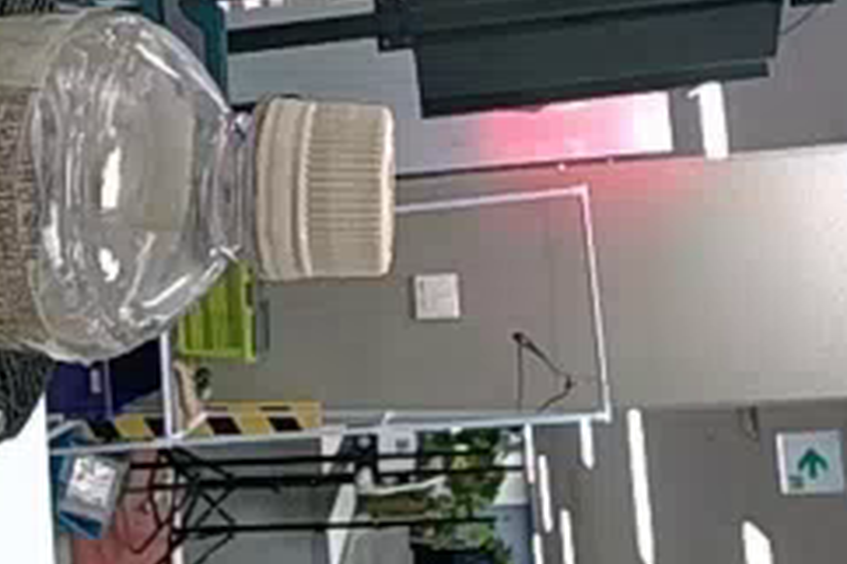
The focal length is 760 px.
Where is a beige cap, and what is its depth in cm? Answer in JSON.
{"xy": [323, 176], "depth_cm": 13.4}
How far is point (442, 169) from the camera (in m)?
2.24
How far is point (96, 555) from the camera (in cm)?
254.5
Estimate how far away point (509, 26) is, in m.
1.49
